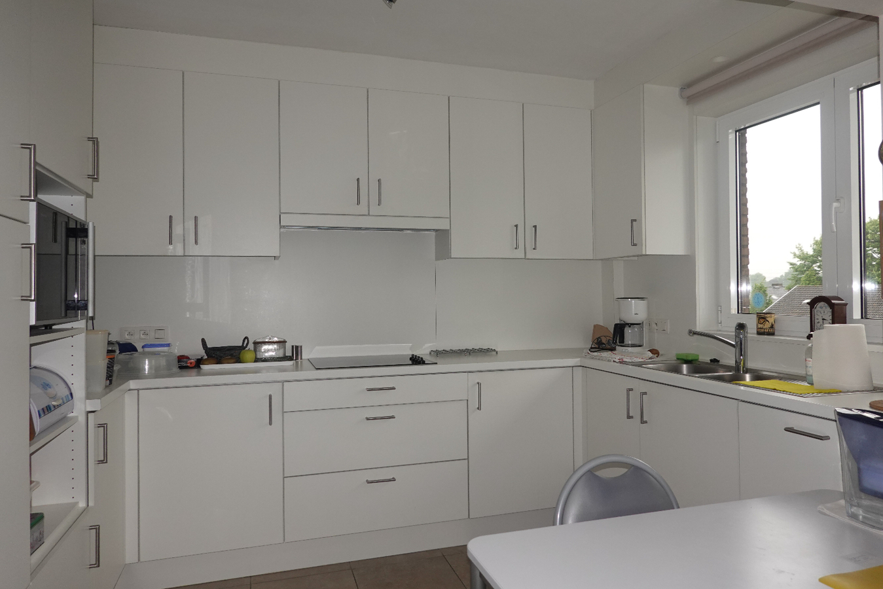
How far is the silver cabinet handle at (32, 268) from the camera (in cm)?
141.3
